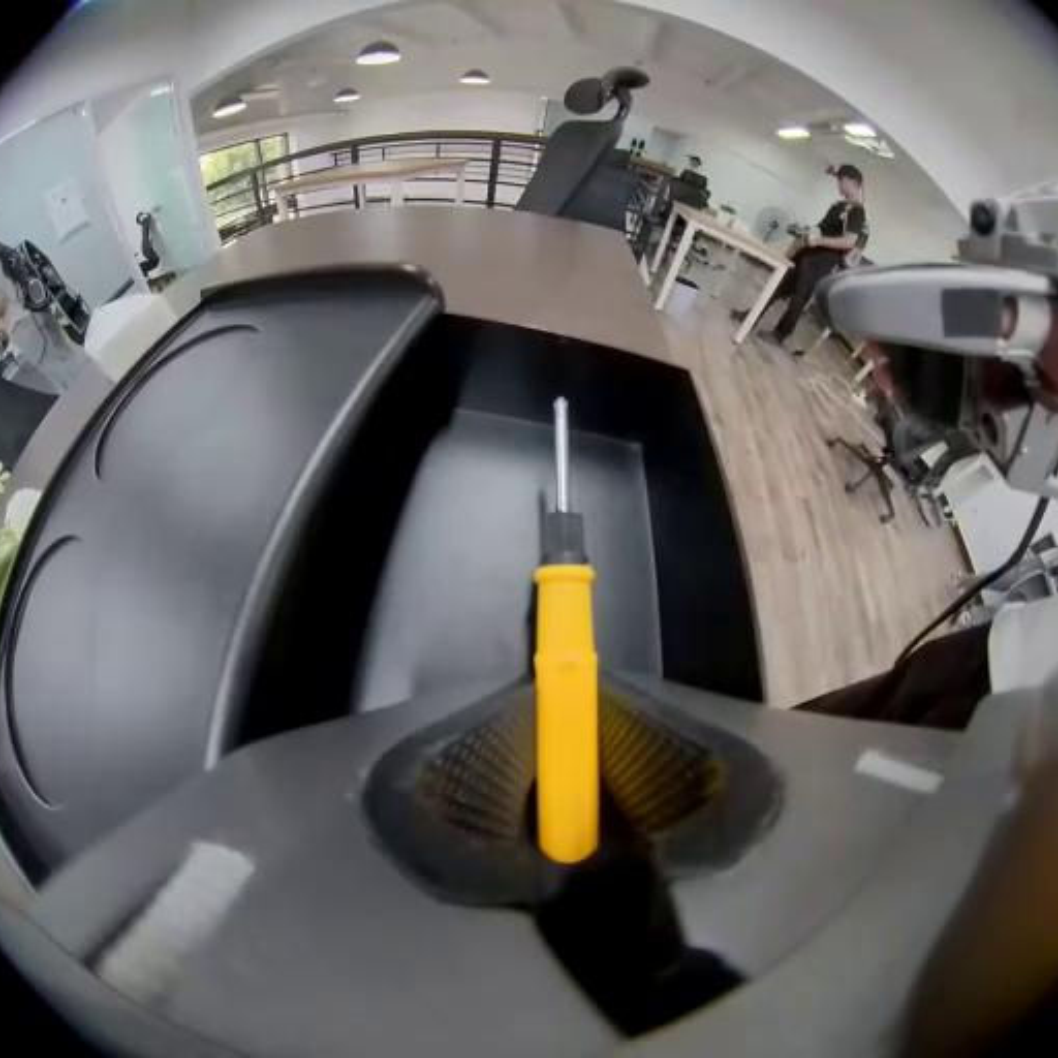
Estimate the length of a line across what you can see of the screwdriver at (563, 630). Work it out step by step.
Real size ≈ 2.2 cm
Edges: (534, 630), (594, 630)
Size in the image = 594 - 534 = 60 px
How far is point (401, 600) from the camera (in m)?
0.114
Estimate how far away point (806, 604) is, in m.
1.089
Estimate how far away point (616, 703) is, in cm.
9.6
